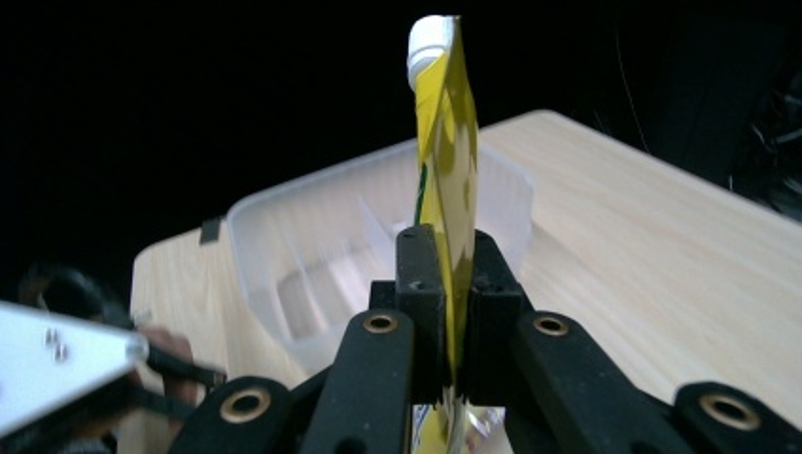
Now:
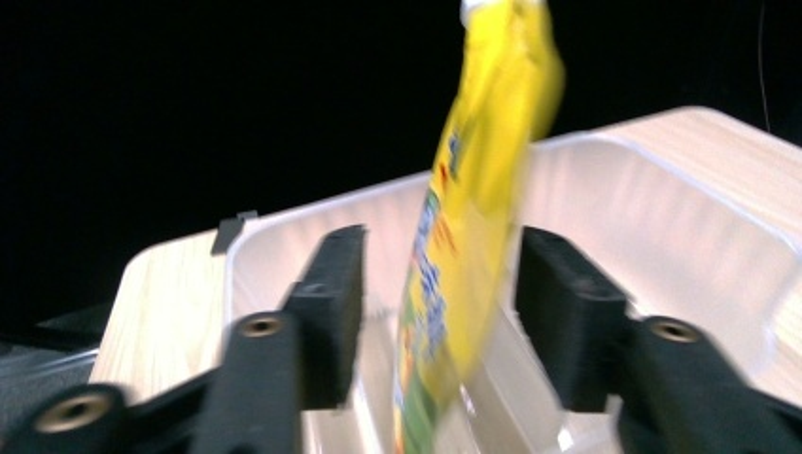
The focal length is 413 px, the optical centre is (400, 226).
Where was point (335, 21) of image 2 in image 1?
[273, 63]
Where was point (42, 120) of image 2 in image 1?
[18, 165]
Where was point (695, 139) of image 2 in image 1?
[537, 132]
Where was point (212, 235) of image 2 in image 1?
[198, 232]
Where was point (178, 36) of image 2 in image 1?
[139, 85]
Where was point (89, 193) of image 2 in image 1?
[63, 228]
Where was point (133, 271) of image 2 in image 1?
[141, 264]
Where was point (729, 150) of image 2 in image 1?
[557, 138]
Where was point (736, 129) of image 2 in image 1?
[564, 124]
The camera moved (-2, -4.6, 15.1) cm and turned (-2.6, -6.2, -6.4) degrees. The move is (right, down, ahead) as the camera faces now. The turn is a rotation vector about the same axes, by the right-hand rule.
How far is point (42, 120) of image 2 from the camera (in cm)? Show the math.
Same point in image 1: (18, 165)
Lens distortion: small
Without the rotation = (18, 165) rotated by (2.6, 6.2, 6.4) degrees = (100, 115)
Shift in x = 100 - 42 = 58 px
Pixels from centre = 100 - 400 = -300 px
Depth = (focal length · move right - pixels from centre · move ahead) / shift = (413 · (-2) - (-300) · 15.1) / 58 = (-826 - (-4530)) / 58 = 3704 / 58 = 63.9 cm
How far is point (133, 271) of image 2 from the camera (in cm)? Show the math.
Same point in image 1: (141, 264)
Lens distortion: small
Without the rotation = (141, 264) rotated by (2.6, 6.2, 6.4) degrees = (198, 219)
Shift in x = 198 - 133 = 65 px
Pixels from centre = 198 - 400 = -202 px
Depth = (focal length · move right - pixels from centre · move ahead) / shift = (413 · (-2) - (-202) · 15.1) / 65 = (-826 - (-3050.2)) / 65 = 2224.2 / 65 = 34.2 cm
